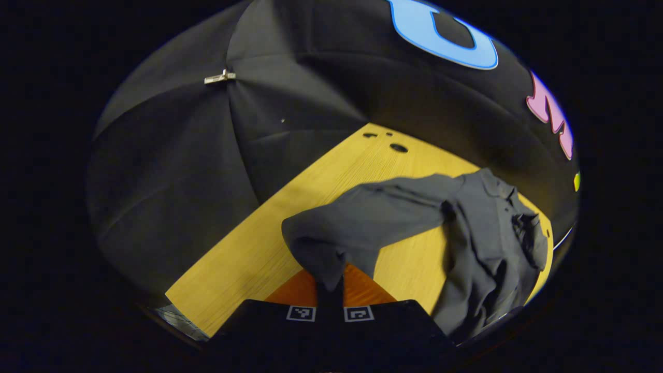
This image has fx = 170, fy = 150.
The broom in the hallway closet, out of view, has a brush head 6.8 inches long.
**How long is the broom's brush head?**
The broom's brush head is 6.8 inches long.

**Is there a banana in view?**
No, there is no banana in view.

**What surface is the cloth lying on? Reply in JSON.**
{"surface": "light wooden tabletop"}

**What's the camera depth reading for the tabletop at x=290, y=207?**
0.247 m.

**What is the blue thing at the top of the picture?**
It is a large blue letter on a black background.

**Where along the depth axis is pixel x=392, y=253, counting from the camera?**
0.195 m.

**How far from the camera would you say the sleeve at x=331, y=233 is?**
0.194 m.

**Pick the nearer of pixel x=210, y=166 and pixel x=225, y=101.**
Pixel x=225, y=101.

